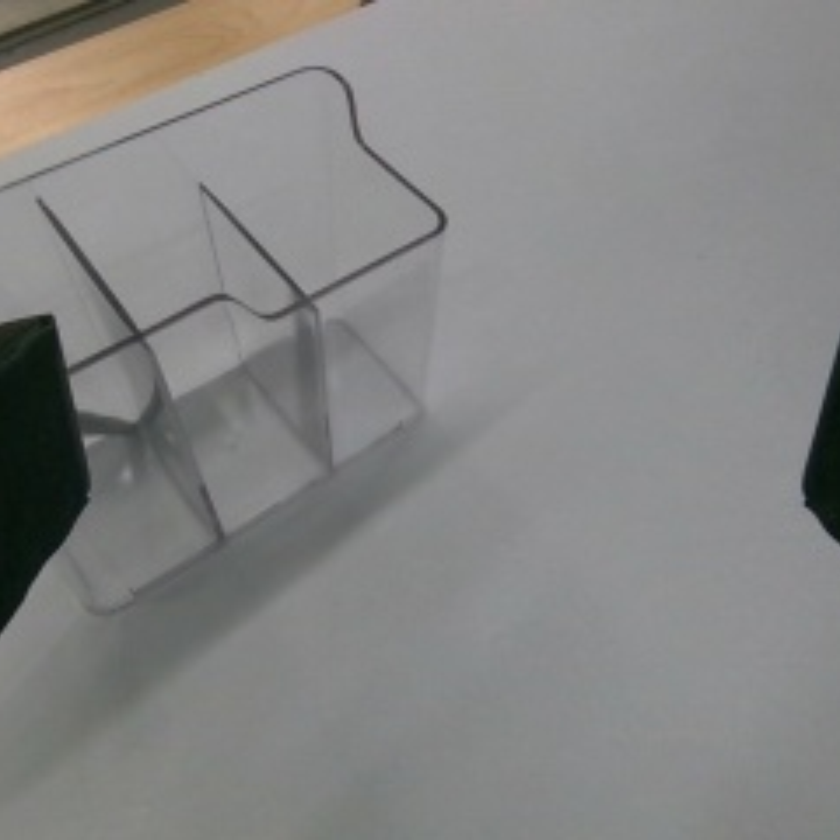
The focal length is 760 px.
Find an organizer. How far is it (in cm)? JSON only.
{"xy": [225, 246], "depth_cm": 21.6}
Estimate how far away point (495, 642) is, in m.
0.22
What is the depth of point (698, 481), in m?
0.25
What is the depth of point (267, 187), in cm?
22.4
